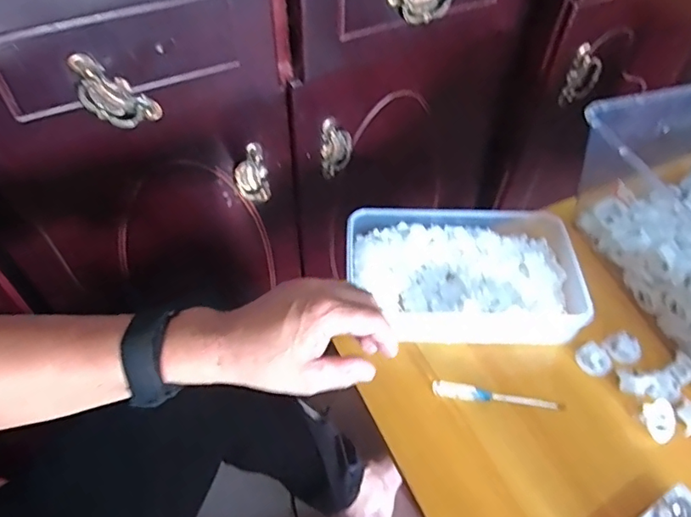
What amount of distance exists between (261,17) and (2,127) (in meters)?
0.255

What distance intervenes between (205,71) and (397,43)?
21.6 centimetres

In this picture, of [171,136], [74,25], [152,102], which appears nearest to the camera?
[74,25]

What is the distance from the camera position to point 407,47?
60.1 centimetres

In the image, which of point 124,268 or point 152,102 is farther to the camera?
point 124,268

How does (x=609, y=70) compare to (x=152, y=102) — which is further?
(x=609, y=70)

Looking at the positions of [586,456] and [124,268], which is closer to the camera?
[586,456]

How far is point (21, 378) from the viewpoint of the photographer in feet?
1.176

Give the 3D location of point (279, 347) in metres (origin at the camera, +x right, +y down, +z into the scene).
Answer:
(-0.046, 0.063, 0.375)

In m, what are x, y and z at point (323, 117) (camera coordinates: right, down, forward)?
(-0.027, -0.169, 0.634)

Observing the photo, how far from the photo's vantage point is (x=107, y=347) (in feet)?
1.207

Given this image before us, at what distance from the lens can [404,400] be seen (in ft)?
1.602

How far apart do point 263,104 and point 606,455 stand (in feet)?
1.585

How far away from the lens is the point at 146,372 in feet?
1.199

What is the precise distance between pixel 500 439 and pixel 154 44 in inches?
18.52

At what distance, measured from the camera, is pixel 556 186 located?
2.817 ft

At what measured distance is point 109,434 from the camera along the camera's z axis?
1.682 ft

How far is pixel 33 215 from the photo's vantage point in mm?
559

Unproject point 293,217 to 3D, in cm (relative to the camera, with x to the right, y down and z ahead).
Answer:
(-7.1, -5.6, 72.7)

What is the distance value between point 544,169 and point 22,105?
0.703 metres

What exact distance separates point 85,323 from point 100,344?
24mm

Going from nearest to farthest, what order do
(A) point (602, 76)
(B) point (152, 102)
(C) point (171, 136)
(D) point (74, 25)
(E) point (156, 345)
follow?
(E) point (156, 345)
(D) point (74, 25)
(B) point (152, 102)
(C) point (171, 136)
(A) point (602, 76)

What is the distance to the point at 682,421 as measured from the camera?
0.477 meters
